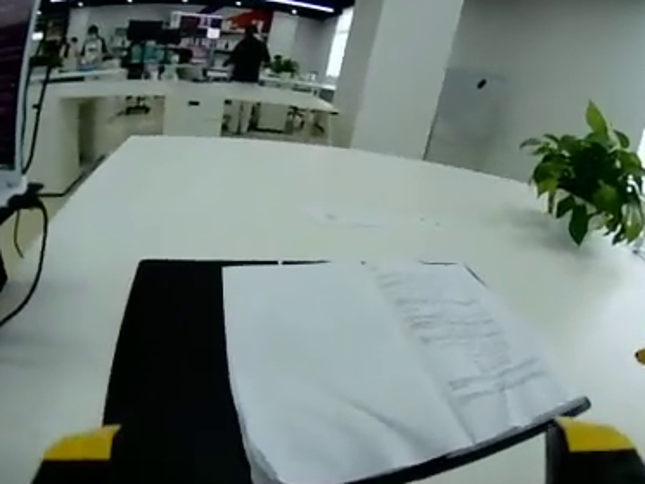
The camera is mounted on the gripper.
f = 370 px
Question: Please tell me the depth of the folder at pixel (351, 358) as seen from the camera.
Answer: 0.335 metres

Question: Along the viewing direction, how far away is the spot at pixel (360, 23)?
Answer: 2.731 metres

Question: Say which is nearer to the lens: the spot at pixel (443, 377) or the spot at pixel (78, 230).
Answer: the spot at pixel (443, 377)

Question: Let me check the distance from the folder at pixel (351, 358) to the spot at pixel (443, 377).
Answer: 0.093 metres

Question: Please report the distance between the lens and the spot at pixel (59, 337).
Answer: 0.285 metres

